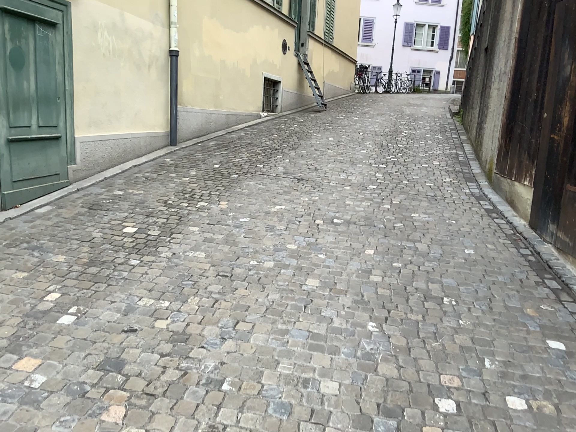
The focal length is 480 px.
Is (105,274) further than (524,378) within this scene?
Yes

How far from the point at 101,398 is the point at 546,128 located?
4249mm

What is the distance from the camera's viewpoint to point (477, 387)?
2.37 meters

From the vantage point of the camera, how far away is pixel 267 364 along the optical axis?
2457 millimetres

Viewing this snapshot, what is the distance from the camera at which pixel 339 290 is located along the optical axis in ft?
10.8

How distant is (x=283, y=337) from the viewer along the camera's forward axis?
106 inches

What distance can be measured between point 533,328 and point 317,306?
1331 millimetres

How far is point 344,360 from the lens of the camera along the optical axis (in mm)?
2535

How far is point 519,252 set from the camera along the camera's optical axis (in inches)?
167

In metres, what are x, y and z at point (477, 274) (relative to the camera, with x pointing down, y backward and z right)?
(0.45, -3.69, 1.49)

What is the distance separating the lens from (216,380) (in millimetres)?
2309

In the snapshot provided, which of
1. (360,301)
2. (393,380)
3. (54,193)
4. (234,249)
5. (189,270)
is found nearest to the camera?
(393,380)

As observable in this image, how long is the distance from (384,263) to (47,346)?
243 centimetres

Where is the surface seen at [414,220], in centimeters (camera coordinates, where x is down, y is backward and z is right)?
(4, -480, 131)

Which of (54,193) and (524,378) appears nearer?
(524,378)

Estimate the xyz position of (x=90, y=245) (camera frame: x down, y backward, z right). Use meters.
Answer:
(0.23, -3.74, -1.51)

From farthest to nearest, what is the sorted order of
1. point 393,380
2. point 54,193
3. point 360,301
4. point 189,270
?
point 54,193 > point 189,270 > point 360,301 > point 393,380

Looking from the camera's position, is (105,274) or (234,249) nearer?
(105,274)

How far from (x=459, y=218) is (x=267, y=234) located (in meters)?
2.11

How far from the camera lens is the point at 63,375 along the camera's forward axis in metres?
2.25

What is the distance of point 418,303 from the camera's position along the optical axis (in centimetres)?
318

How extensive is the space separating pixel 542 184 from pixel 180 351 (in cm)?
361

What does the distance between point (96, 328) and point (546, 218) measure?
12.6 feet
